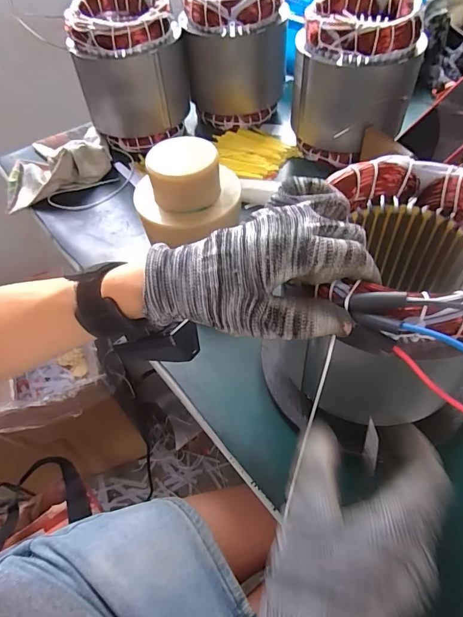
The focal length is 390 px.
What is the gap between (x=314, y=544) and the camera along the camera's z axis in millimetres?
177

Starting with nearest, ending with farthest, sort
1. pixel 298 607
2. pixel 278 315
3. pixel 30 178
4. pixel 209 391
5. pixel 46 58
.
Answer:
pixel 298 607, pixel 278 315, pixel 209 391, pixel 30 178, pixel 46 58

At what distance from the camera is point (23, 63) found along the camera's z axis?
866 mm

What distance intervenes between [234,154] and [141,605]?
0.590 metres

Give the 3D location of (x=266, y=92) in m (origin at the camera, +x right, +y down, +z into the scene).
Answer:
(0.053, -0.320, 0.654)

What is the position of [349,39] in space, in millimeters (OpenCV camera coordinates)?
(132, -294, 488)

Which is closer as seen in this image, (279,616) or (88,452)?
(279,616)

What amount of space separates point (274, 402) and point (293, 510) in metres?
0.177

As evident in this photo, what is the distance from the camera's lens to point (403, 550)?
0.167 metres

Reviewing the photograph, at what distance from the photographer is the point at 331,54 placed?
20.07 inches

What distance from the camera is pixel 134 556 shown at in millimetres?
411

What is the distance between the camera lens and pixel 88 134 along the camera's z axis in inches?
25.70

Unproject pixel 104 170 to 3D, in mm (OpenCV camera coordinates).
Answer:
(-186, -192, 607)

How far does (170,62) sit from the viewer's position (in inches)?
23.26

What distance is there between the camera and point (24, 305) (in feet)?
0.938

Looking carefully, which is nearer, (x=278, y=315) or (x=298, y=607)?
(x=298, y=607)

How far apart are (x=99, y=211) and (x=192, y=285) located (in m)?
0.383

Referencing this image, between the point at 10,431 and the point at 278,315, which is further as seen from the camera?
the point at 10,431

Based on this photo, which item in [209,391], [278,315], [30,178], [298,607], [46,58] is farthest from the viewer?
[46,58]

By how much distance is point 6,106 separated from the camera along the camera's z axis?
0.906 meters

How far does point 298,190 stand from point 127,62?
1.347 ft

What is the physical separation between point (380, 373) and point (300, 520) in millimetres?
181

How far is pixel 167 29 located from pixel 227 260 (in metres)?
0.479
